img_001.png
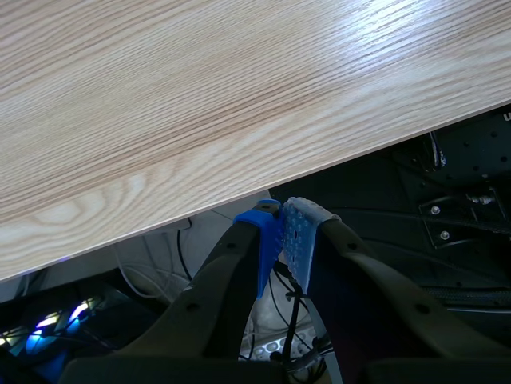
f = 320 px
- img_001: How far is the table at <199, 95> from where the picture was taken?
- about 19.0 cm
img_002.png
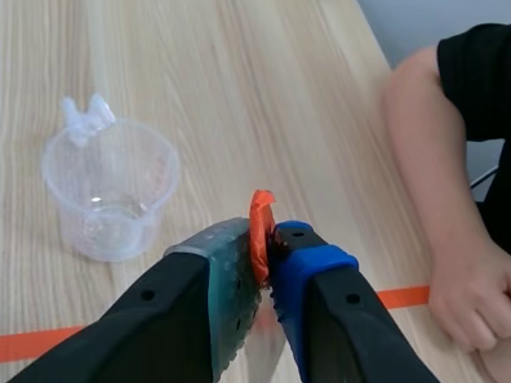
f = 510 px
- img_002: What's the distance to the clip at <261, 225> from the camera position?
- about 12.6 cm
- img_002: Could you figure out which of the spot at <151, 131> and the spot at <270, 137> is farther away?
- the spot at <270, 137>
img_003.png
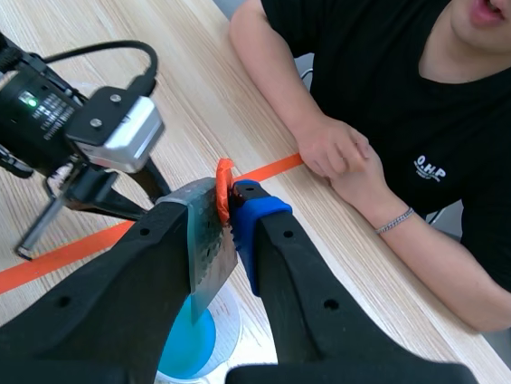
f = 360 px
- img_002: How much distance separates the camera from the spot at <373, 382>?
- about 6.6 cm
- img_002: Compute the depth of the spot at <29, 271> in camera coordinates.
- about 40.6 cm
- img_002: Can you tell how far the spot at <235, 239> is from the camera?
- about 11.7 cm
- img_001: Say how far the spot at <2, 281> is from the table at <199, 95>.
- about 18.7 cm
